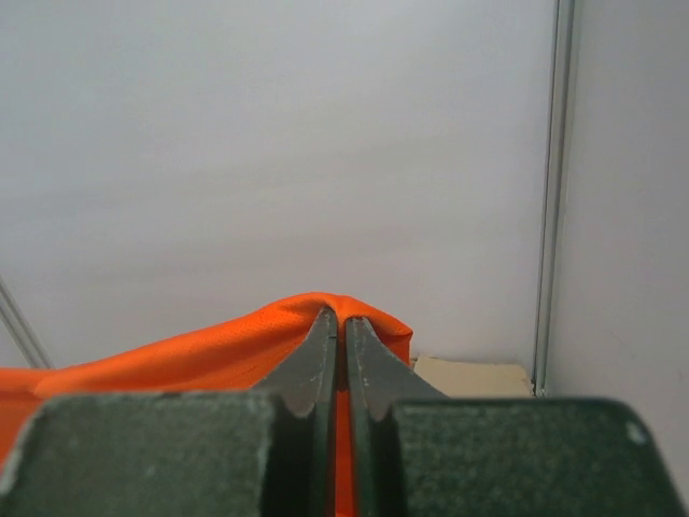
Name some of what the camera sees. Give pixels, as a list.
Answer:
- orange t-shirt (215, 350)

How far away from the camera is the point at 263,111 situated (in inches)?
29.26

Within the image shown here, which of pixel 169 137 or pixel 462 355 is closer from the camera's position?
pixel 169 137

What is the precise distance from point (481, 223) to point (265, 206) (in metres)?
0.428

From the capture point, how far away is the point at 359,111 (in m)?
0.737

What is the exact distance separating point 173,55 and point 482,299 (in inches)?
29.85

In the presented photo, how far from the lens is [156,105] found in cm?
74.4

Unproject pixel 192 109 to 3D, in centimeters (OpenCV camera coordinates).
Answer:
(-28.1, -26.8, 74.5)

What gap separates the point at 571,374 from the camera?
32.14 inches

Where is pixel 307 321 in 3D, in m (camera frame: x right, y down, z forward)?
(-0.014, 0.021, 0.144)

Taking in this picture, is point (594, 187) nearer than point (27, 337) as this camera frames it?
Yes

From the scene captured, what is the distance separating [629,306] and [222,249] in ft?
2.390

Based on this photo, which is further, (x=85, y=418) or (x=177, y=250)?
(x=177, y=250)

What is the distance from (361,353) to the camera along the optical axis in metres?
0.097

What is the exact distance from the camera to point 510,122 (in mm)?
732

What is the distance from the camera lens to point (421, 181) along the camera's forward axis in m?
0.790

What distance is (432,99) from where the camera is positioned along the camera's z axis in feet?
2.370

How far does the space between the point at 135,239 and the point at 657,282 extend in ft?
2.996
